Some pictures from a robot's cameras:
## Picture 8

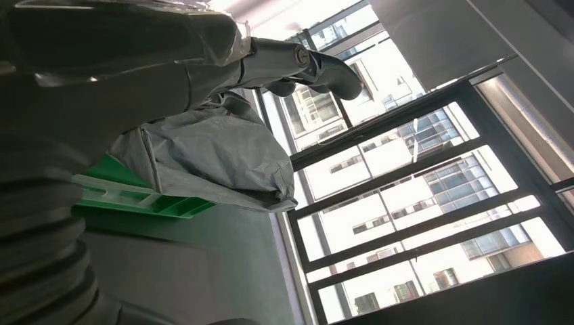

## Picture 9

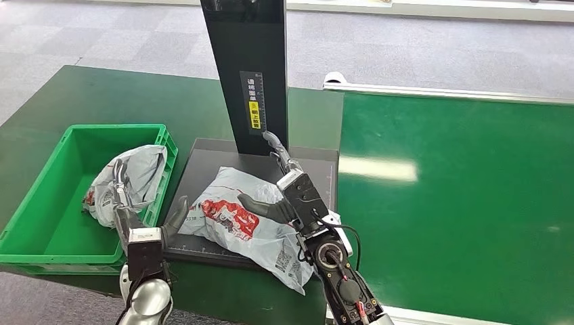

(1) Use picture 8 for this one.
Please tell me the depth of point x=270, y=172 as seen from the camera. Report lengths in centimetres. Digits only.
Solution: 23.3
